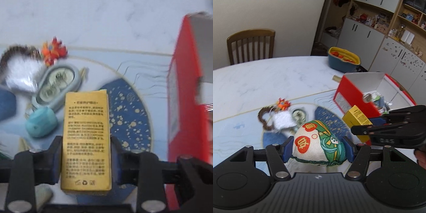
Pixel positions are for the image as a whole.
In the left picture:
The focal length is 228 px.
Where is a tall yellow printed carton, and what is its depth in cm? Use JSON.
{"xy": [86, 140], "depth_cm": 13.5}
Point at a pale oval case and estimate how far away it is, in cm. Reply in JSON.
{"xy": [58, 85], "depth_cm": 30.3}
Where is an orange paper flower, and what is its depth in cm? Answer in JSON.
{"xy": [53, 51], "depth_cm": 34.6}
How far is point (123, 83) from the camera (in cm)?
31.7
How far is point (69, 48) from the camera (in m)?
0.365
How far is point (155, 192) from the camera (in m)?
0.065
